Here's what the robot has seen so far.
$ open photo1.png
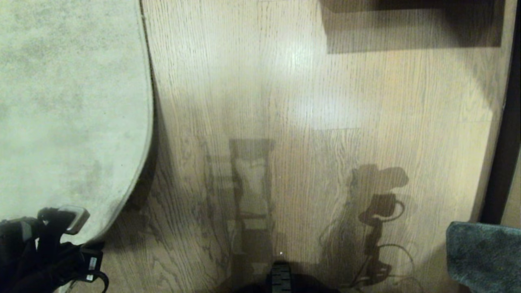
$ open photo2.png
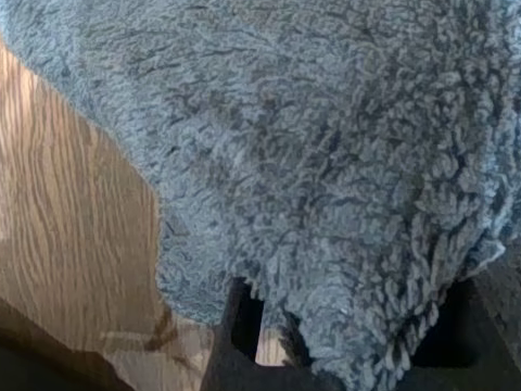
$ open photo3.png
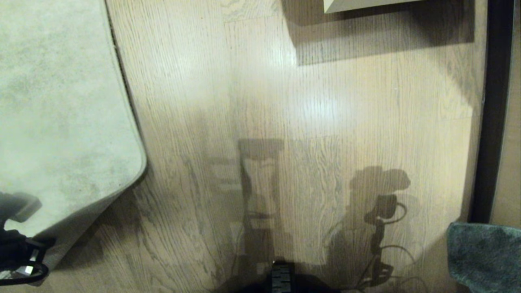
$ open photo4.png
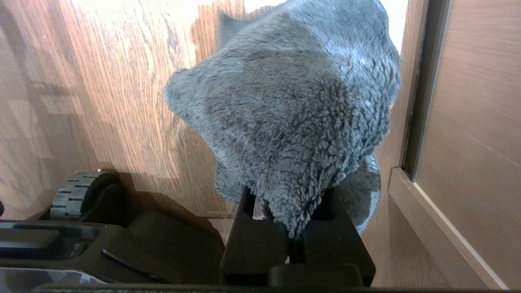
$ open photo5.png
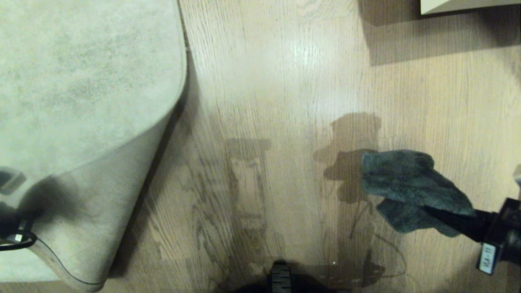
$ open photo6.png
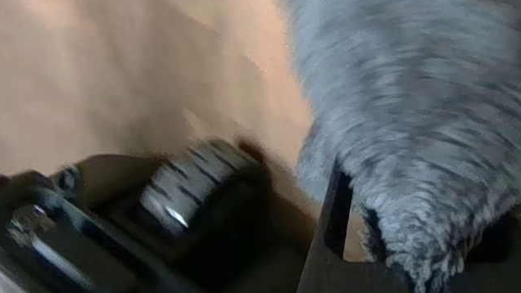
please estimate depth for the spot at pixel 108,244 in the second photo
526 millimeters

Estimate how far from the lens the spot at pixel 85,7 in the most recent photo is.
640 millimeters

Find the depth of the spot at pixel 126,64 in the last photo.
650 millimeters

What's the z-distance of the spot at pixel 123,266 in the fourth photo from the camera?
345 millimeters

